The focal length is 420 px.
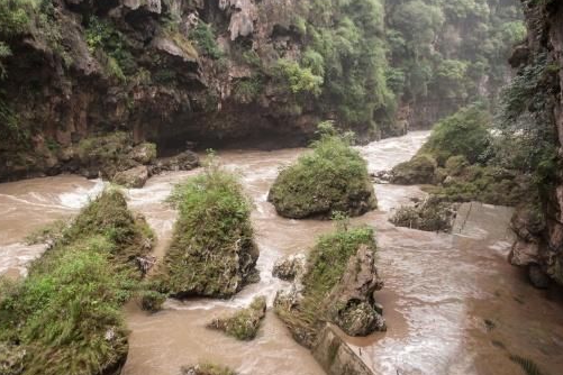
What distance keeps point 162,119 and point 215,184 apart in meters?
12.4

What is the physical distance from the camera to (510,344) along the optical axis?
7.09 m

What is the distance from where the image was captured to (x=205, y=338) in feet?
24.2

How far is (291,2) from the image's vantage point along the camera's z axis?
28.0 m

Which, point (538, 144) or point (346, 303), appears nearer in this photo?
point (346, 303)

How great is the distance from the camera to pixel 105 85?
18.4 metres

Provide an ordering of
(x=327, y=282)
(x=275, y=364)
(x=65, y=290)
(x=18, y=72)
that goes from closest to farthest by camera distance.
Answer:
1. (x=65, y=290)
2. (x=275, y=364)
3. (x=327, y=282)
4. (x=18, y=72)

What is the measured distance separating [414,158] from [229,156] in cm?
1025

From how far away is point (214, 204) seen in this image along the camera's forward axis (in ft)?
31.8

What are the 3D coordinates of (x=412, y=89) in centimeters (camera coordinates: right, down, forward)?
(1196, -897, 3930)

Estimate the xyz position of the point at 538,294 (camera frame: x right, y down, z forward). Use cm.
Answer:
(549, 230, 932)

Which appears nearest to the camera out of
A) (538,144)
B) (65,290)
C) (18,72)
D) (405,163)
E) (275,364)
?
(65,290)

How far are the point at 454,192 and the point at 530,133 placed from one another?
6.21 meters

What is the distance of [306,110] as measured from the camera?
28.0 m

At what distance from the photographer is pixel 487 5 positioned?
46425mm

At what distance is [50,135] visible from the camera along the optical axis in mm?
16695

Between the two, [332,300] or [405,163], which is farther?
[405,163]

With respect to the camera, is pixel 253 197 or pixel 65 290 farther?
pixel 253 197

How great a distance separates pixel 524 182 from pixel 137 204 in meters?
13.5

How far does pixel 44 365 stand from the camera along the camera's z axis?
519cm

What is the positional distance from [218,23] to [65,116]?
35.9 ft

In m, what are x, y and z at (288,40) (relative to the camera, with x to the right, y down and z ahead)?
(0.40, -9.33, 26.99)

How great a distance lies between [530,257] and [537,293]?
0.79 m
